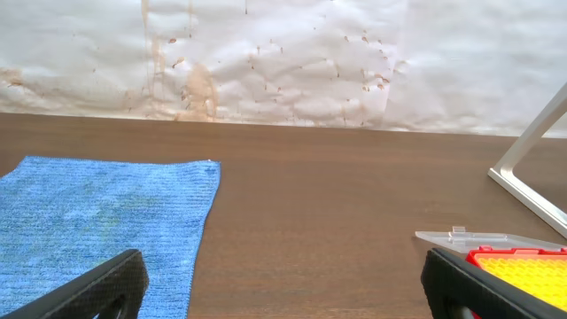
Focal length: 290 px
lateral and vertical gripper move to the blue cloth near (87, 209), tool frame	left by 24.8 cm, down by 13.6 cm
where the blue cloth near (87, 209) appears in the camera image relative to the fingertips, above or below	above
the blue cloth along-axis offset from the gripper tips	20.0 cm
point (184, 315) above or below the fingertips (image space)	below
